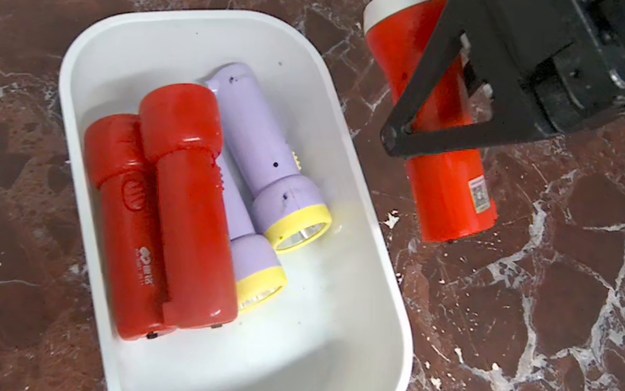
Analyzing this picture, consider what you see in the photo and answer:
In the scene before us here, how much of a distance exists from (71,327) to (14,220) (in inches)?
2.80

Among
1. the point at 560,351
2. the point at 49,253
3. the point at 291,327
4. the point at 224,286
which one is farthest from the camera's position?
the point at 560,351

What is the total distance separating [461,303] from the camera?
1.281ft

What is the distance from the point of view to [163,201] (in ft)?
0.872

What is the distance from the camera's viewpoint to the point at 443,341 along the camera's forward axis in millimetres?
373

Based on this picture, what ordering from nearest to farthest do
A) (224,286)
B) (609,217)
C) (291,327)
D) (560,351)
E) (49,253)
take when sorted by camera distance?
1. (224,286)
2. (49,253)
3. (291,327)
4. (560,351)
5. (609,217)

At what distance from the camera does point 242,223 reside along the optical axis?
0.998 feet

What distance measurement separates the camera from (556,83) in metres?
0.208

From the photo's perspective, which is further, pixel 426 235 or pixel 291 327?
pixel 291 327

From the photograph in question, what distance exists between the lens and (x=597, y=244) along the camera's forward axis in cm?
46.5

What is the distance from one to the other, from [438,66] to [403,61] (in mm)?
32

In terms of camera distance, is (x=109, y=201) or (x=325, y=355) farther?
(x=325, y=355)

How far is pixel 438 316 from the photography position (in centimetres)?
37.9

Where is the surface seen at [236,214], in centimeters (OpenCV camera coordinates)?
(-4.7, 1.1, 30.6)

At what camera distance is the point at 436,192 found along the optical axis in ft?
0.863

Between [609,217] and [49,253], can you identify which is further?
[609,217]

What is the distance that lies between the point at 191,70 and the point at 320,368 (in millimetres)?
204

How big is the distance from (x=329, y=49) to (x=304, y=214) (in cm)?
17.5

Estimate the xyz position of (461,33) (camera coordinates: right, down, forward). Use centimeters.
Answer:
(5.9, -6.2, 22.9)

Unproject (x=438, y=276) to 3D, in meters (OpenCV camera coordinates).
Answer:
(0.089, 0.058, 0.393)

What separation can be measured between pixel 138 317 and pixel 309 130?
0.163 m

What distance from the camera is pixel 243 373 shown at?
0.306 meters

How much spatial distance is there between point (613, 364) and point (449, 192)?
10.27 inches
